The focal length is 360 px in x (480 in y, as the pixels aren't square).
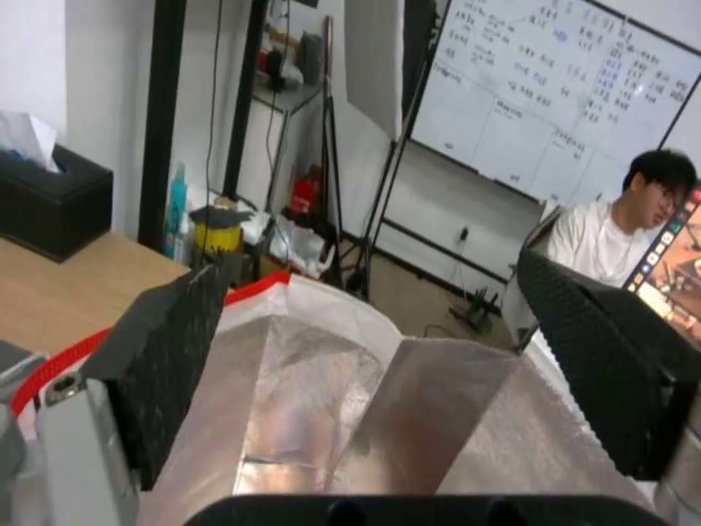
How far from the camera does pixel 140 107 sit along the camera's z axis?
83.2 centimetres

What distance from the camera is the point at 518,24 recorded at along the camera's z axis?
2.280 meters

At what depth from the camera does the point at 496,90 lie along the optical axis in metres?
2.425

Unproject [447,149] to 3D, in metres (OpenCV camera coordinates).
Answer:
(0.682, -0.614, 2.554)

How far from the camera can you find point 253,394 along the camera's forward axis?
31.2cm

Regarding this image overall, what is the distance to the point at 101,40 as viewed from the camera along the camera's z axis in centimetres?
67.3

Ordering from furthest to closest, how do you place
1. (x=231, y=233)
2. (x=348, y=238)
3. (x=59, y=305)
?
(x=348, y=238) > (x=231, y=233) > (x=59, y=305)

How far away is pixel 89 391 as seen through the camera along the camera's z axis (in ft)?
0.221

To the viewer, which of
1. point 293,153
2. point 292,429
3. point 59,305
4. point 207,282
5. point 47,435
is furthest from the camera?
point 293,153

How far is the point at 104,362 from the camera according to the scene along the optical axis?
7.3 cm

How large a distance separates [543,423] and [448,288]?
2.958 m

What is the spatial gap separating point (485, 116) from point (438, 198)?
59.6 cm

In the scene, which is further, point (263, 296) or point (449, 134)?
point (449, 134)

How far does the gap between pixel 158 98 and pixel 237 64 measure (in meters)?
0.595

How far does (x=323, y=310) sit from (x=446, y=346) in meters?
0.102

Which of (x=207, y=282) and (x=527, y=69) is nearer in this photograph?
(x=207, y=282)

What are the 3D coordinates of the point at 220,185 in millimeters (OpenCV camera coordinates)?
(-527, -236, 1427)

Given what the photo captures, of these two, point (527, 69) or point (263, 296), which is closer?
point (263, 296)

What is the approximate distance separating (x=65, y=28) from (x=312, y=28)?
7.201ft

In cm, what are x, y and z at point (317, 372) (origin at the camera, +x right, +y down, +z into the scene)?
(-3.1, 7.2, 31.5)

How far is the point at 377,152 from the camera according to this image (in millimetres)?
2828

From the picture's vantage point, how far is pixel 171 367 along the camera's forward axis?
8.7 cm

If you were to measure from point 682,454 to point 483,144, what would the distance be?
2695mm
